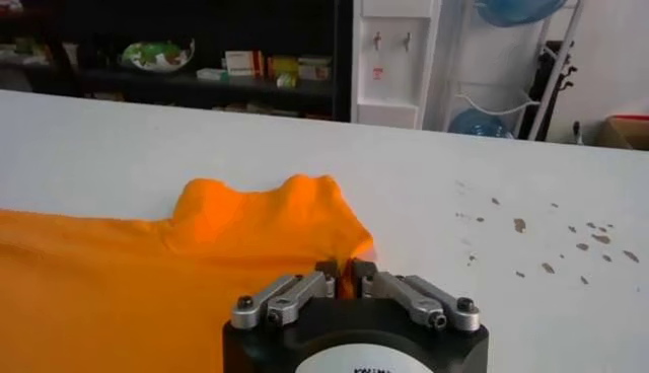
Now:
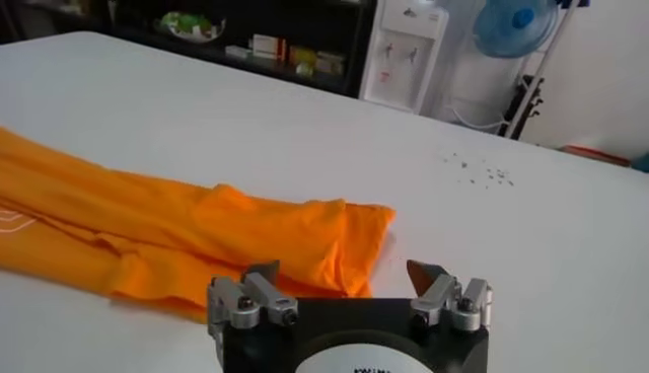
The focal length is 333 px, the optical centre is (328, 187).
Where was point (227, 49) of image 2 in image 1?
[198, 73]
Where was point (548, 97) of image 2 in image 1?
[581, 64]
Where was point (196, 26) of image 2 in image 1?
[160, 55]
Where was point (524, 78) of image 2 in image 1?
[548, 45]
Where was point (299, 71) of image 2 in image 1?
[280, 84]
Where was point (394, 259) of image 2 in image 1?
out of view
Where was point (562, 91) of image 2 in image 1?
[597, 53]
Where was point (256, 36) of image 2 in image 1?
[228, 54]
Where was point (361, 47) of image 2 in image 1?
[346, 43]
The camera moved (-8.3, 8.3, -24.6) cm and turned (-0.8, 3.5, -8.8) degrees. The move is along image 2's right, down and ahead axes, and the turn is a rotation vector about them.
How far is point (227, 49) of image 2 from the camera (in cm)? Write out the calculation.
Match in image 1: (198, 73)
Lens distortion: small
Corrected for the turn = (198, 73) rotated by (0.8, -3.5, 8.8) degrees = (193, 44)
Parallax in x = 193 − 227 = -34 px
Pixels from centre = 193 − 328 = -135 px
Depth = (focal length × move right − pixels from centre × move ahead) ÷ parallax = (333 × (-8.3) − (-135) × (-24.6)) ÷ (-34) = (-2763.9 − 3321) ÷ (-34) = -6084.9 ÷ (-34) = 179.0 cm
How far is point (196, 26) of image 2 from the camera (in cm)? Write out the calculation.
Match in image 1: (160, 55)
Lens distortion: small
Corrected for the turn = (160, 55) rotated by (0.8, -3.5, 8.8) degrees = (156, 19)
Parallax in x = 156 − 196 = -40 px
Pixels from centre = 156 − 328 = -172 px
Depth = (focal length × move right − pixels from centre × move ahead) ÷ parallax = (333 × (-8.3) − (-172) × (-24.6)) ÷ (-40) = (-2763.9 − 4231.2) ÷ (-40) = -6995.1 ÷ (-40) = 174.9 cm
